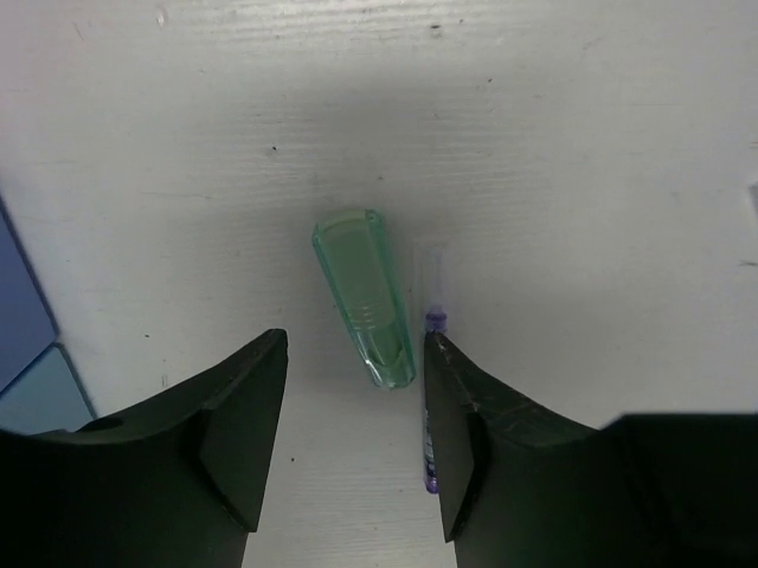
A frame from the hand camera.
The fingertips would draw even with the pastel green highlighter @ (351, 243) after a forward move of 1.6 in.
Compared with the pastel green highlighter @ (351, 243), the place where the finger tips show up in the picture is lower.
